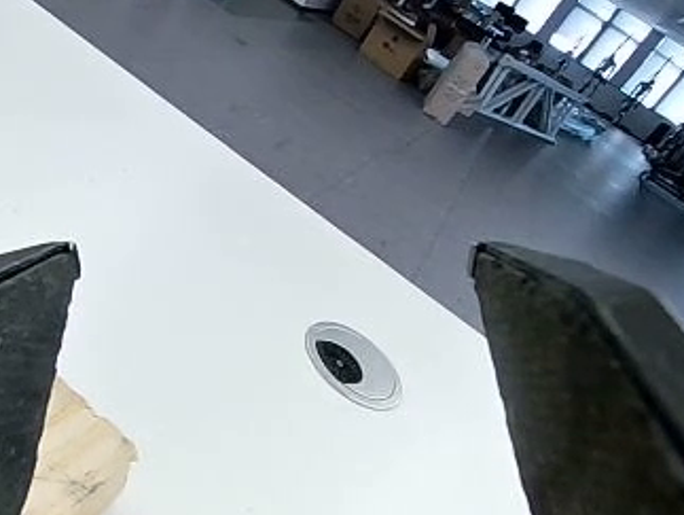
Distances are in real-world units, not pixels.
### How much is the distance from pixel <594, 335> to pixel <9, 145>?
12.8 in

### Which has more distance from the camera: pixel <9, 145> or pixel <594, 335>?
Pixel <9, 145>

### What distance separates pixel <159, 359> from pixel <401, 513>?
4.7 in

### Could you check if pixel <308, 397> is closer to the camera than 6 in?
No

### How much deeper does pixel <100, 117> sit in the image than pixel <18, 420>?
12.3 in

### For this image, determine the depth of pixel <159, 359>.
10.4 in

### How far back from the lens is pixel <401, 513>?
10.9 in

